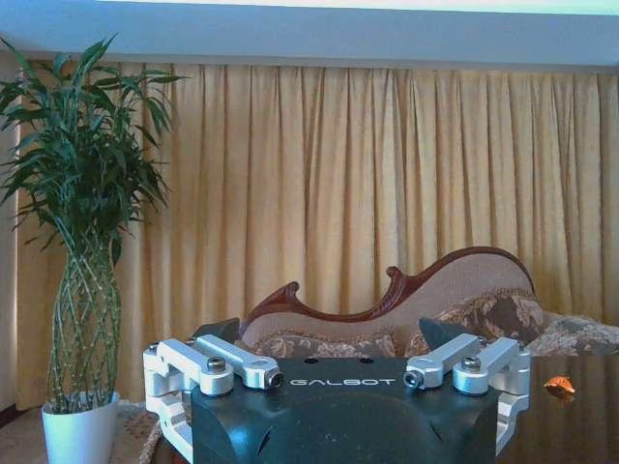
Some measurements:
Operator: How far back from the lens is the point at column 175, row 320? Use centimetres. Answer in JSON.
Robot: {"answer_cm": 252}
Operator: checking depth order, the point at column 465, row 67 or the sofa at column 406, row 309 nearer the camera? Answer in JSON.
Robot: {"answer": "sofa at column 406, row 309"}
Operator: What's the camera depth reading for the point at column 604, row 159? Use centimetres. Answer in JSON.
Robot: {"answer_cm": 279}
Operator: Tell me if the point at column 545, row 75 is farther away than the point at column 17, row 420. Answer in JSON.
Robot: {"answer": true}
